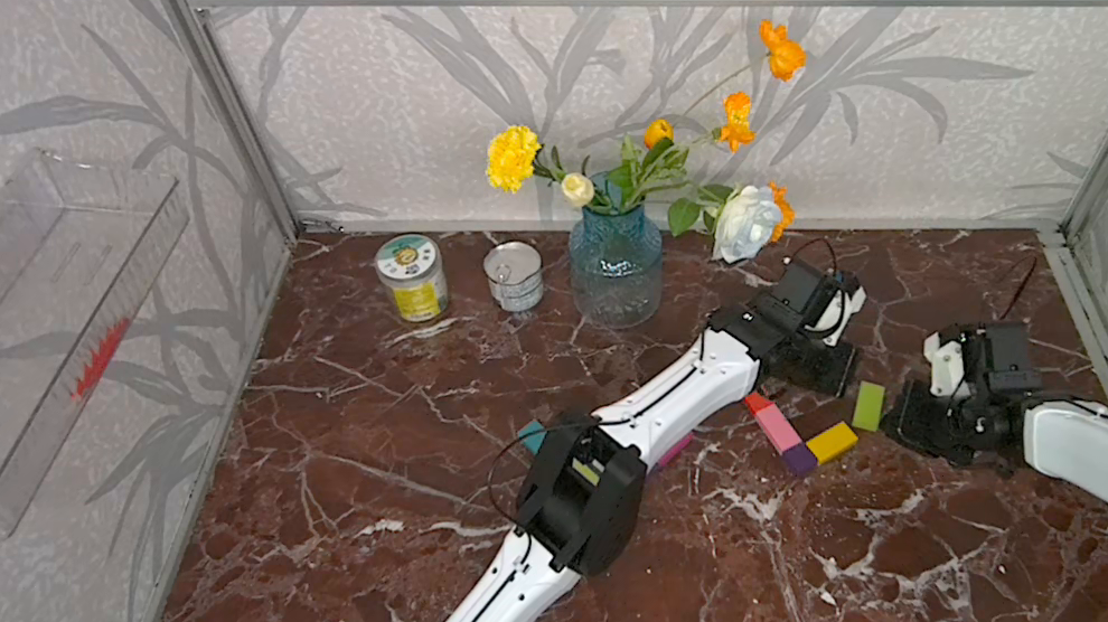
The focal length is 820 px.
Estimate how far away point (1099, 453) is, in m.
0.603
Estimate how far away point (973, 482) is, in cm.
96.8
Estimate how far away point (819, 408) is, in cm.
103.6
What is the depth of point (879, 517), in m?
0.941
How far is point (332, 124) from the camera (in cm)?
113.4
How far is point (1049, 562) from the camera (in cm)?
90.4
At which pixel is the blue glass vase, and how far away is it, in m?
(618, 258), 1.049 m
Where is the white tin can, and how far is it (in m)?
(515, 271), 1.105 m
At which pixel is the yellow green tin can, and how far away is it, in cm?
(413, 267), 107.0 cm
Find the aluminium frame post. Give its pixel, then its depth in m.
(234, 104), 1.068 m
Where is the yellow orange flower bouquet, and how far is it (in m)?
(742, 224), 0.853 m
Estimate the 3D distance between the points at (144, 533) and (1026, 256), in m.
1.206
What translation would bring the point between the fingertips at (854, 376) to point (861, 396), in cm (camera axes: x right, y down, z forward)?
0.7, 2.5, -0.4
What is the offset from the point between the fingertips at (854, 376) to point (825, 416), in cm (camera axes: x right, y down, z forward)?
-3.8, 5.0, -0.7
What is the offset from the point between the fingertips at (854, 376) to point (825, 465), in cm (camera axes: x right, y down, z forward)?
-4.8, 10.2, -5.4
